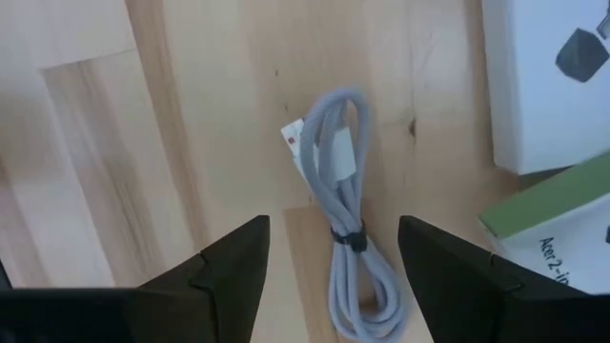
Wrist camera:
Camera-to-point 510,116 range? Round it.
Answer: 10 centimetres.
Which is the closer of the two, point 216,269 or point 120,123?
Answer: Point 216,269.
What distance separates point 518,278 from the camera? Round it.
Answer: 6 centimetres.
